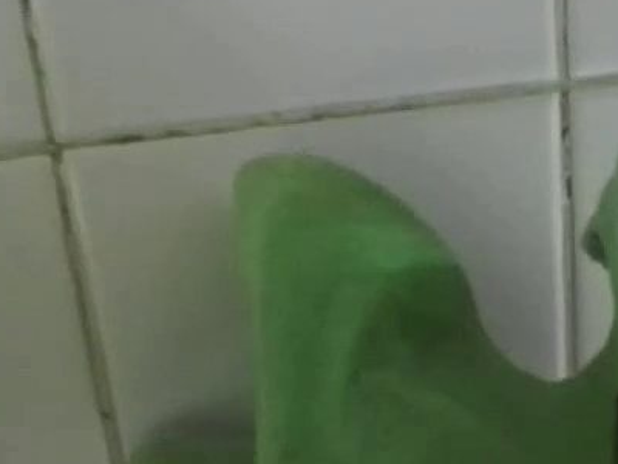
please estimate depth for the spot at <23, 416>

0.255 m

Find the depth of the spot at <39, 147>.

0.241 m

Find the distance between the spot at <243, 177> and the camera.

0.247 m

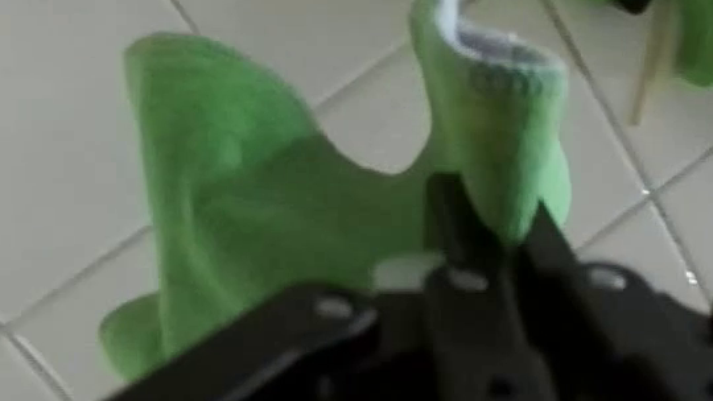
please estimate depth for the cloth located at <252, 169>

0.185 m

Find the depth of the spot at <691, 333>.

0.119 m

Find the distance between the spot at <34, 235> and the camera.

0.319 m

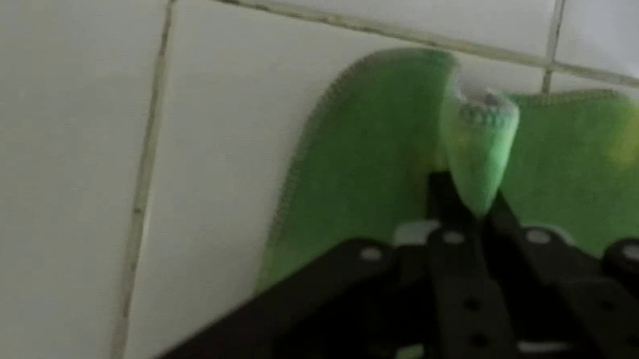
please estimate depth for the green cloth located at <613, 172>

0.170 m

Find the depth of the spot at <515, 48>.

0.174 m

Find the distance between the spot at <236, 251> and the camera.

0.170 m

